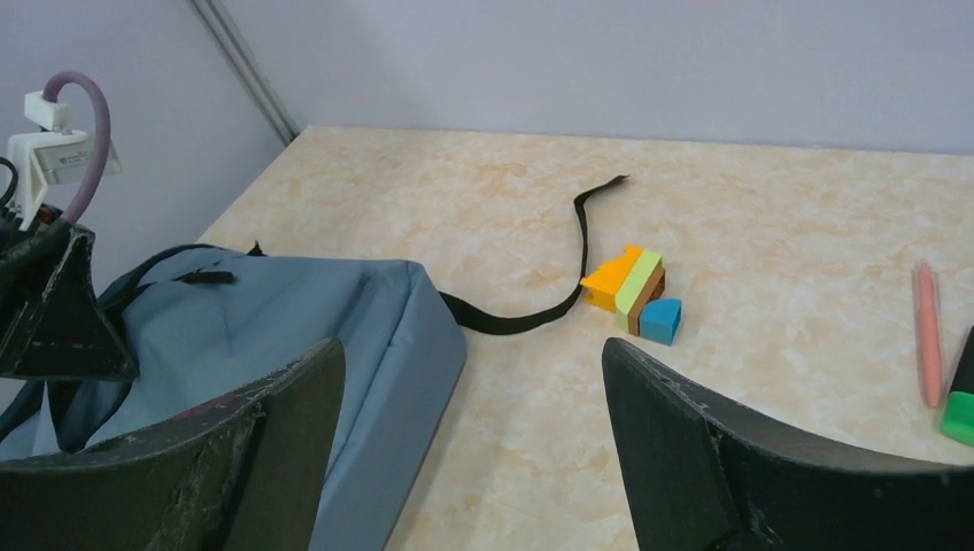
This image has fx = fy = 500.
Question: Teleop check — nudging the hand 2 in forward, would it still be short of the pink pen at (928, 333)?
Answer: Yes

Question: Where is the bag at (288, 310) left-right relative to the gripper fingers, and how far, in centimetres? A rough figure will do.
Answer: Left by 15 cm

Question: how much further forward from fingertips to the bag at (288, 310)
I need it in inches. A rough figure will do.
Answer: 6 in

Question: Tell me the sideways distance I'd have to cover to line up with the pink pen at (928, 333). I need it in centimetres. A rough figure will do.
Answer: Right by 36 cm

